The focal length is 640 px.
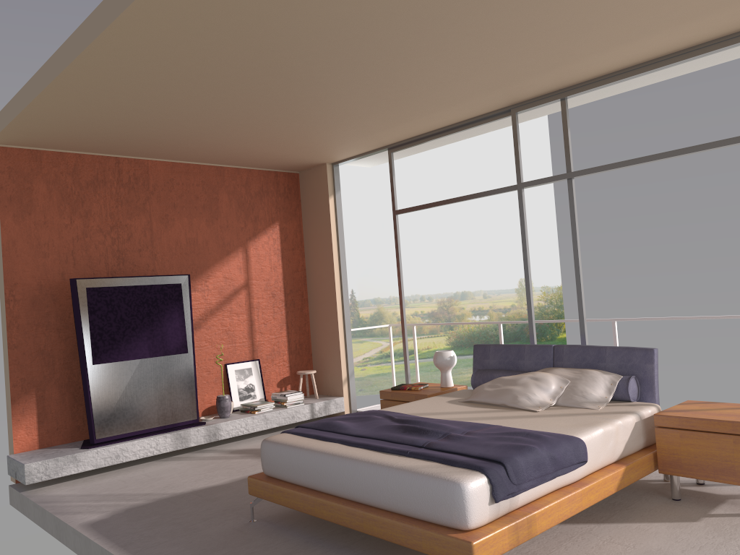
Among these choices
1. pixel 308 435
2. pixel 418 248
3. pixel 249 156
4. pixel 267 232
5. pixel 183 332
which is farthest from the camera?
pixel 418 248

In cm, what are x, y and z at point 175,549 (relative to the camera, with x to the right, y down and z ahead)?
(-121, 169, 398)

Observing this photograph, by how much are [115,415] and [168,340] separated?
89 centimetres

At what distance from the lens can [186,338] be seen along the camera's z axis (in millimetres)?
6673

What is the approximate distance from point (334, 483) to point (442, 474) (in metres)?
0.82

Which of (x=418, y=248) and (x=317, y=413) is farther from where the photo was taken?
(x=418, y=248)

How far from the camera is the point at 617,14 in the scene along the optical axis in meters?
4.12

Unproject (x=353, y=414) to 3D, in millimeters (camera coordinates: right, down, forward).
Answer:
(-128, 1035, 4842)

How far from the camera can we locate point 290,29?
3971 mm

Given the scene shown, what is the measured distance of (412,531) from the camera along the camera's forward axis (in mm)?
3238

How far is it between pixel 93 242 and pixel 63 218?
361 mm

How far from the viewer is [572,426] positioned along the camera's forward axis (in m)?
4.00

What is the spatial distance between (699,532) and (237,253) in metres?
5.57

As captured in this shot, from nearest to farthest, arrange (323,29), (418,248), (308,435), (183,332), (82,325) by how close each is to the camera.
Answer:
1. (323,29)
2. (308,435)
3. (82,325)
4. (183,332)
5. (418,248)

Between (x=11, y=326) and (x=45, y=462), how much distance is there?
134 centimetres

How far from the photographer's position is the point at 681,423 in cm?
408

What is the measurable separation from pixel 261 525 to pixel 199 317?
11.2ft

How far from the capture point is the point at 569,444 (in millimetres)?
3630

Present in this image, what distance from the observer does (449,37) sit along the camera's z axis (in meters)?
4.28

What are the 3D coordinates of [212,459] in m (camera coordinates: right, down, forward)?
(-1.55, 1.78, 6.28)

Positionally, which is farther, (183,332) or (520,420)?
(183,332)

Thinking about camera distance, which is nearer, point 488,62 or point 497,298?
point 488,62

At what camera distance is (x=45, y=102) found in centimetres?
495
